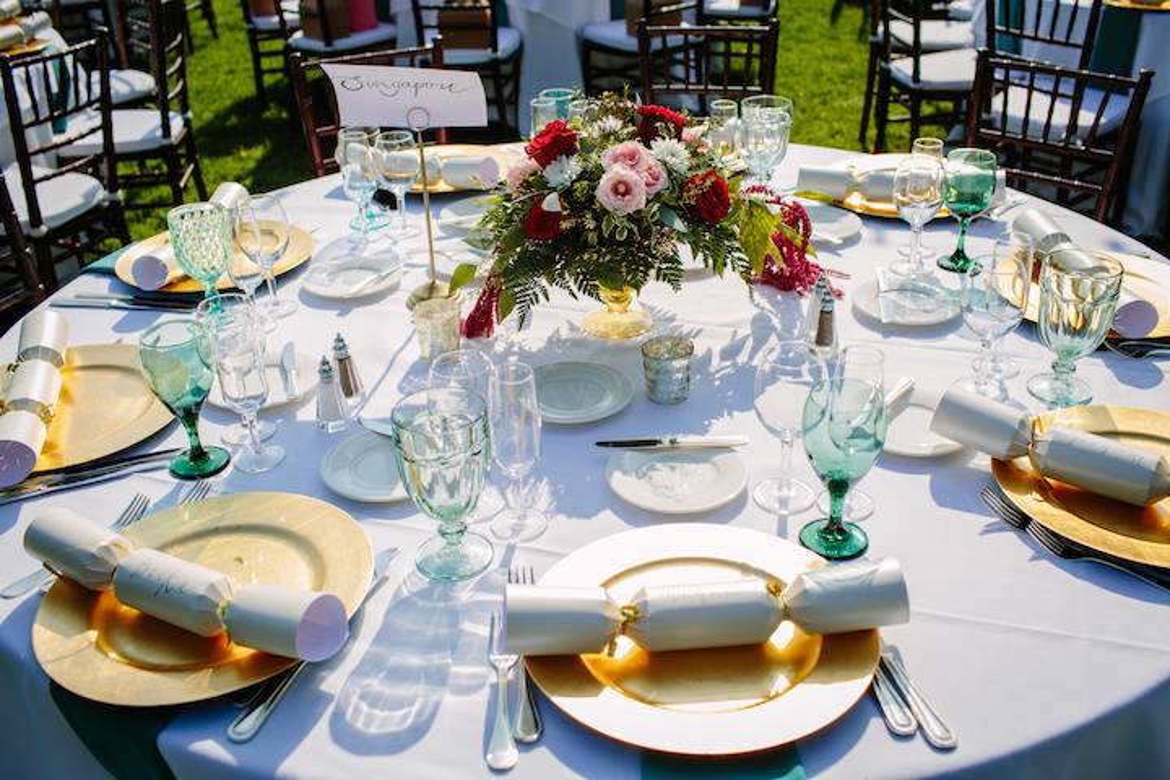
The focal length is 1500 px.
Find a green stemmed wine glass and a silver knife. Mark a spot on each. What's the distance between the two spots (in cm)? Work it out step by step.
Green stemmed wine glass: at (844, 446), depth ≈ 136.9 cm
Silver knife: at (283, 683), depth ≈ 127.6 cm
Offset in the image plane ≈ 53.1 cm
Depth offset = 136.9 − 127.6 = 9.3 cm
Distance = √(offset in the image plane² + depth offset²) = √(53.1² + 9.3²) = 53.9 cm
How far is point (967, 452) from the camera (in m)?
1.554
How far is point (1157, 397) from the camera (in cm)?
164.1
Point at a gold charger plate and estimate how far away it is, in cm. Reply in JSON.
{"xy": [702, 676], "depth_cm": 126.1}
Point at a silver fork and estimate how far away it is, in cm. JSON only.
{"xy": [524, 693], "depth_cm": 125.5}
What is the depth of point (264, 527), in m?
1.460
